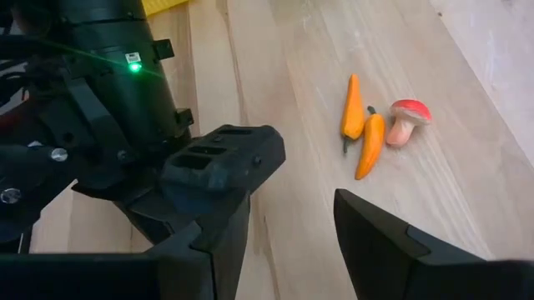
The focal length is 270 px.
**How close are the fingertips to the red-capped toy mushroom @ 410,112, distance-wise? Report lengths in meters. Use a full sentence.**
The gap between the jaw tips and the red-capped toy mushroom @ 410,112 is about 0.128 m.

